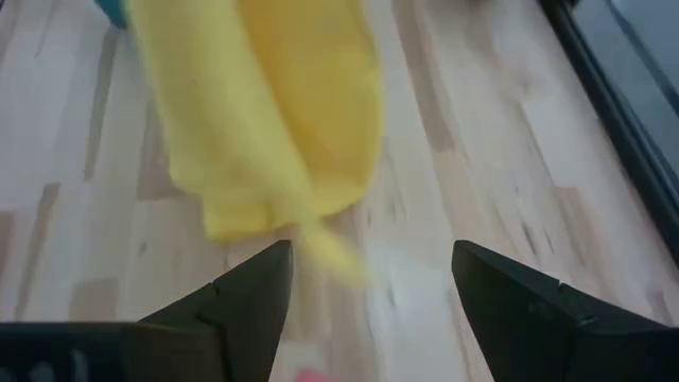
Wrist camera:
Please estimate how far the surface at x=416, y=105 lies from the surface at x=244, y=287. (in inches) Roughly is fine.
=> Approximately 15 inches.
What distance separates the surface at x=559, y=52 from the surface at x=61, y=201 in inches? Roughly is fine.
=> Approximately 24 inches.
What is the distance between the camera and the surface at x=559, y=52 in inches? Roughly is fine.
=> Approximately 18 inches.
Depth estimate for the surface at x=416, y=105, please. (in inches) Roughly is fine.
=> Approximately 16 inches.
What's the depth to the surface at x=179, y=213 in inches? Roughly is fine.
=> Approximately 13 inches.
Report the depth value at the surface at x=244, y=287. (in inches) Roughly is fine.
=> Approximately 3 inches.
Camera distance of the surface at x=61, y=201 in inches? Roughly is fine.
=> Approximately 13 inches.
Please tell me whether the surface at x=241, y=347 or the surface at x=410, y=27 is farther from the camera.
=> The surface at x=410, y=27.
